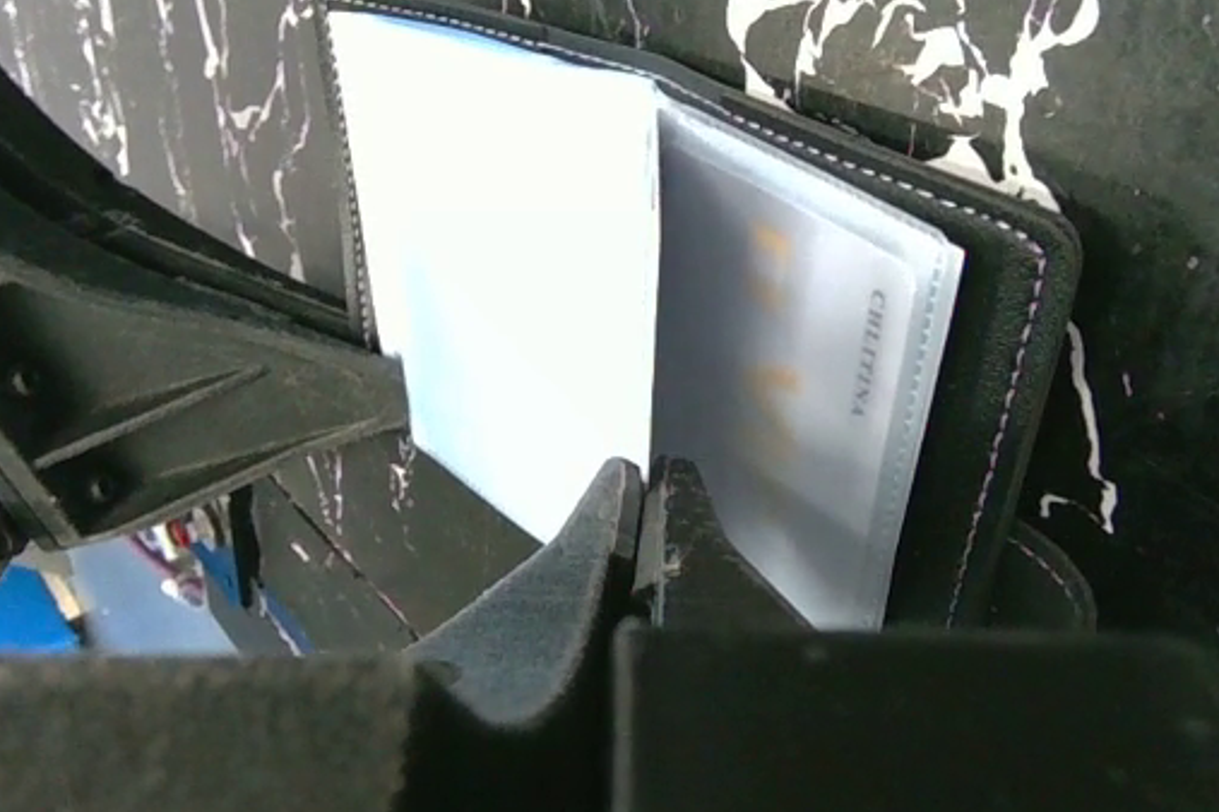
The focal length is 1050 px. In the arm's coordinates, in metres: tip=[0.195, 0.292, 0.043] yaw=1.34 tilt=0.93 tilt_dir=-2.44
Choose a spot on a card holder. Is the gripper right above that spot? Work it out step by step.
Card holder: pixel (1020, 255)
Going straight down, the gripper lands at: (731, 443)
Gap right in the picture ≈ 0.042 m
Gap up in the picture ≈ 0.038 m
Picture right, in the arm's axes = (cos(yaw), sin(yaw)) = (cos(1.34), sin(1.34)) = (0.229, 0.973)
Picture up, in the arm's axes = (-sin(yaw), cos(yaw)) = (-0.973, 0.229)
Move = gap right · picture right + gap up · picture up = 0.042 · (0.229, 0.973) + 0.038 · (-0.973, 0.229) = (-0.027, 0.050) m
Target = tip + move = (0.195, 0.292) + (-0.027, 0.050) = (0.168, 0.342) m
Length of the move = √((-0.027)² + 0.050²) = 0.057 m
Lined up (within 0.02 m)? 0.057 ≥ 0.02, so no
